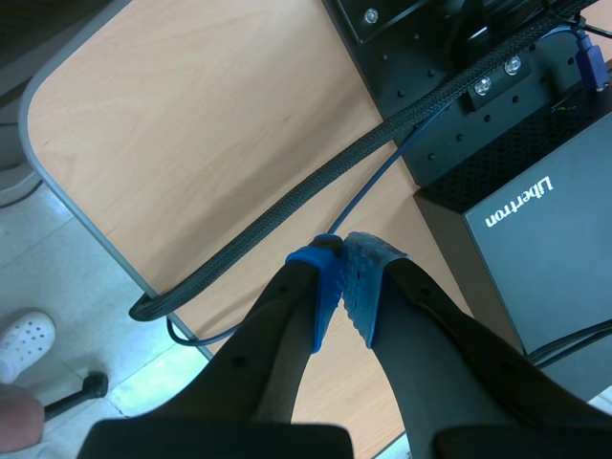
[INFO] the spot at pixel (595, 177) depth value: 28.2 centimetres
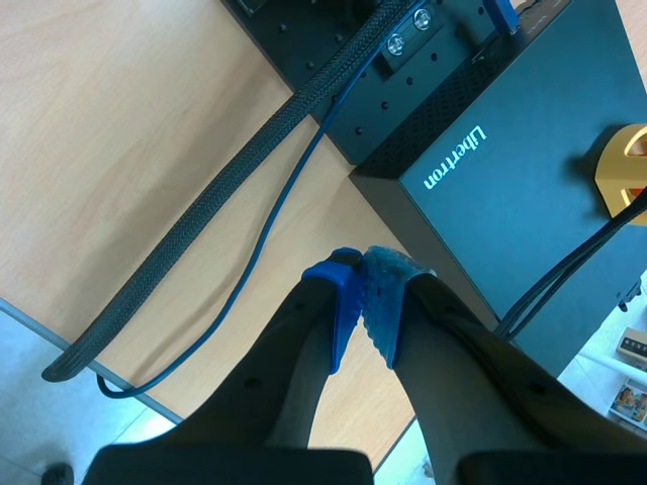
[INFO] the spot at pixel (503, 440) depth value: 6.6 centimetres
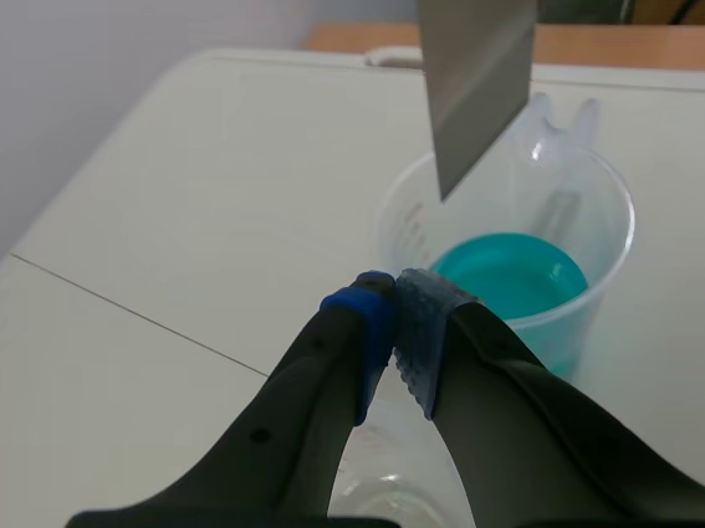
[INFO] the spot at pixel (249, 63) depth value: 44.1 centimetres
